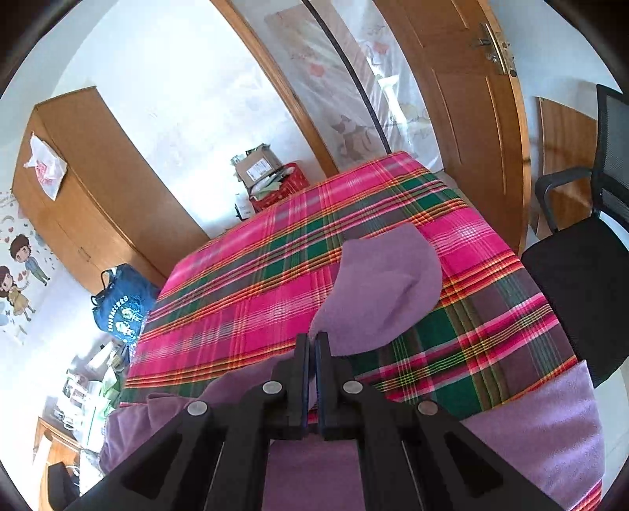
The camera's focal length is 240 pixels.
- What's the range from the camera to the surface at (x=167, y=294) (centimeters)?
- 59.4 centimeters.
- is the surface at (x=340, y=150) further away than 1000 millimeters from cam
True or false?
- True.
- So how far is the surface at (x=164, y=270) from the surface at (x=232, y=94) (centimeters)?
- 105.0 centimeters.
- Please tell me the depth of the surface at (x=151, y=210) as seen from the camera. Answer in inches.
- 46.4 inches.
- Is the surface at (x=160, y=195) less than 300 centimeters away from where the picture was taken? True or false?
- True.
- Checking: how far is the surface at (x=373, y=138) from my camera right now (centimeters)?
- 143.1 centimeters.
